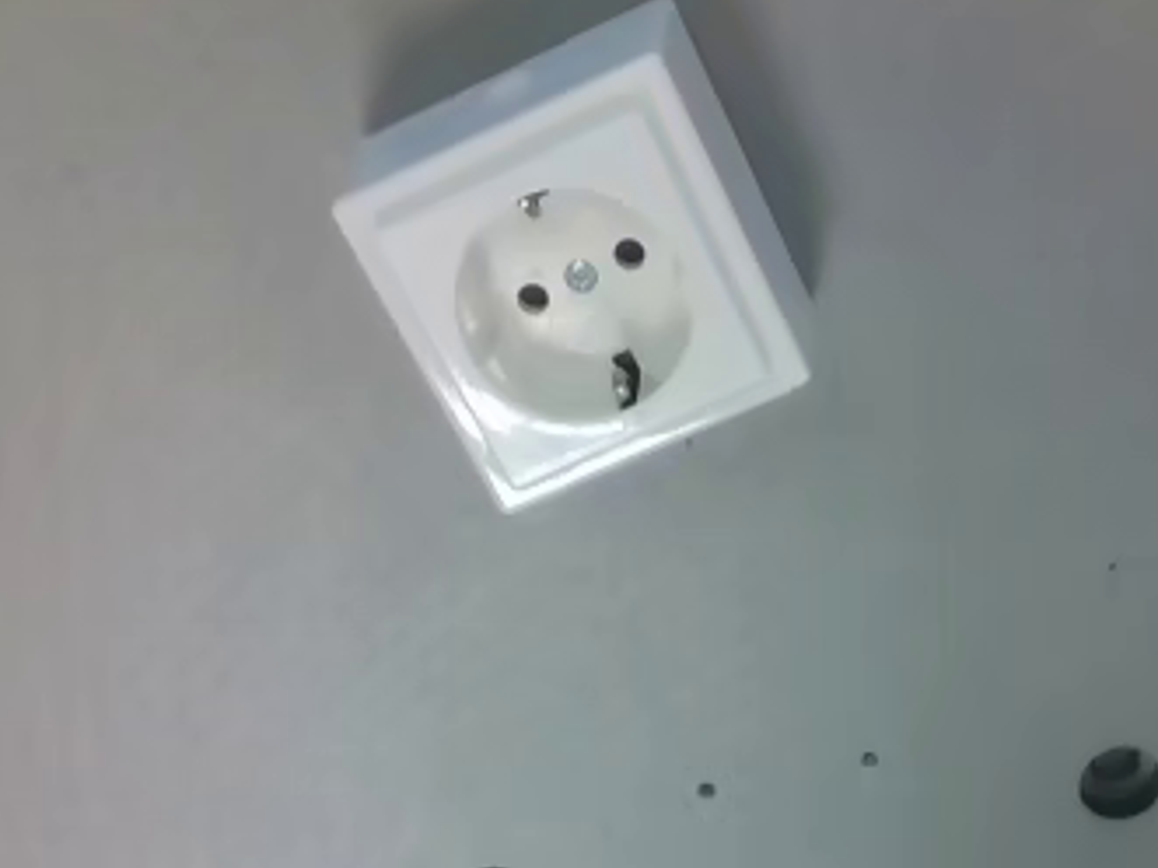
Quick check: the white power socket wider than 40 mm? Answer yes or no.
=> Yes
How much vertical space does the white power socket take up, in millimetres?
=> 52 mm
